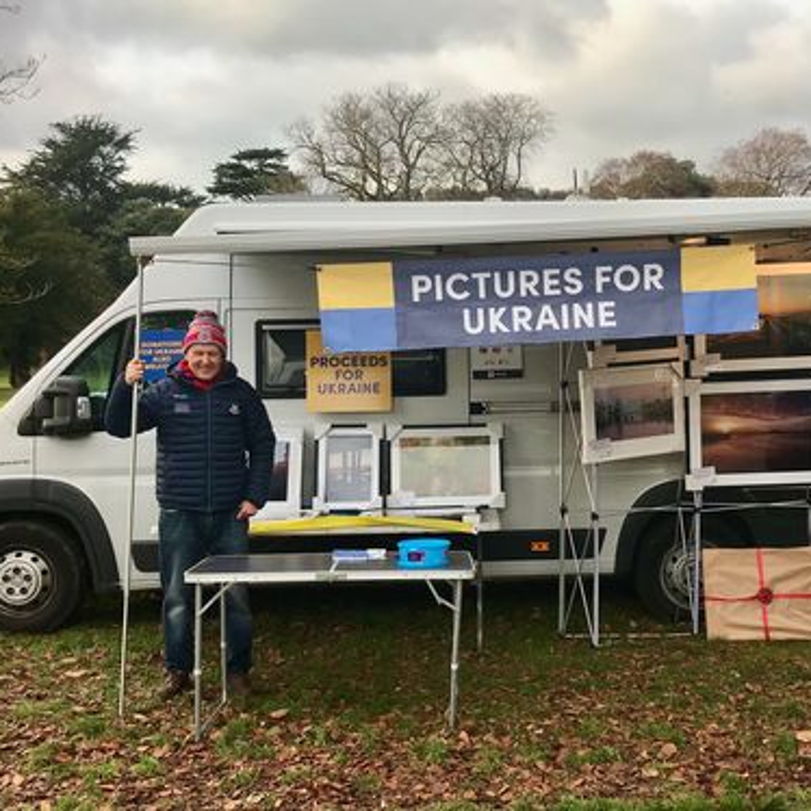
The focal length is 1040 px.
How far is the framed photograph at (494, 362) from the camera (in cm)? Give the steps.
Endpoints: (470, 364), (524, 361)
True size ≈ 33.2 cm
Size in the image = √((524 - 470)² + (364 - 361)²) = 54 px
Depth = focal length · true size / size in the image = 1040 · 33.2 / 54 = 639.4 cm
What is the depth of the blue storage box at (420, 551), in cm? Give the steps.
Endpoints: (397, 553), (449, 553)
True size ≈ 24.3 cm
Size in the image = 449 - 397 = 52 px
Depth = focal length · true size / size in the image = 1040 · 24.3 / 52 = 486.0 cm
